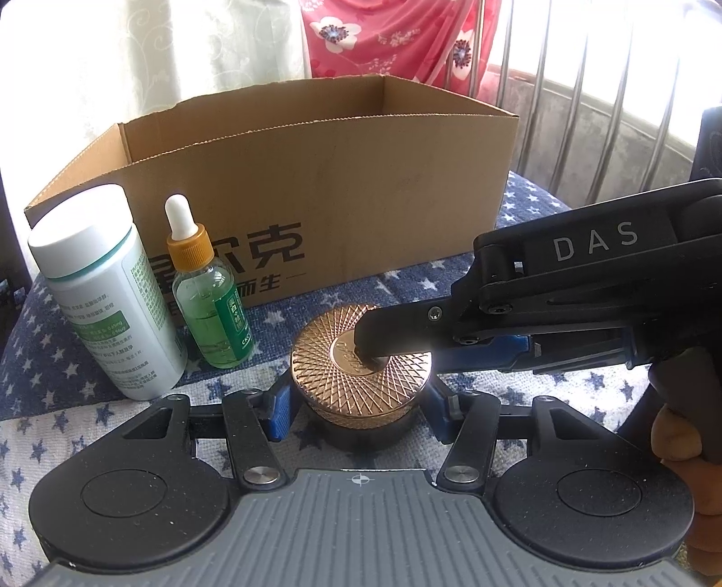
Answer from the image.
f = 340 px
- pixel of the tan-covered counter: Not found.
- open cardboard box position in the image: (x=316, y=172)
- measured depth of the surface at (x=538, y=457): 6.2 cm.
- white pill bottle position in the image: (x=108, y=294)
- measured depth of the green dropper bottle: 14.7 cm.
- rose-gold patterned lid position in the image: (x=356, y=384)
